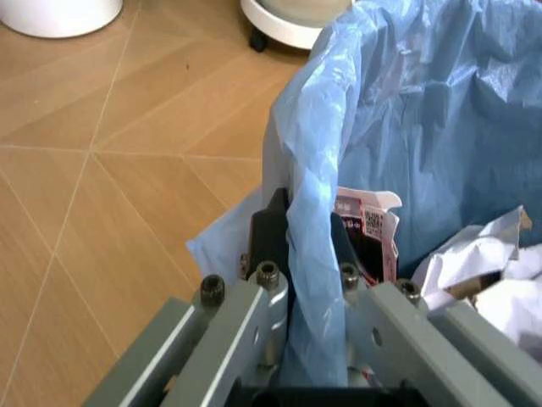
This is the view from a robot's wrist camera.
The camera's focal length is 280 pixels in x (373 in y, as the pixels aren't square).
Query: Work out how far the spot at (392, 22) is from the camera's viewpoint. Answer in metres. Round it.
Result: 0.13
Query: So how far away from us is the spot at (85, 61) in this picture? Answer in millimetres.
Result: 754
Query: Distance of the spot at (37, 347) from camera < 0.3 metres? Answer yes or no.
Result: no
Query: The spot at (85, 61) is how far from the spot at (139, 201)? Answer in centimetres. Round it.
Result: 42
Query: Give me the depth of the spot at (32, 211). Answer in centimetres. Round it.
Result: 53
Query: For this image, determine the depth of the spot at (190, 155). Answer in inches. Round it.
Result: 26
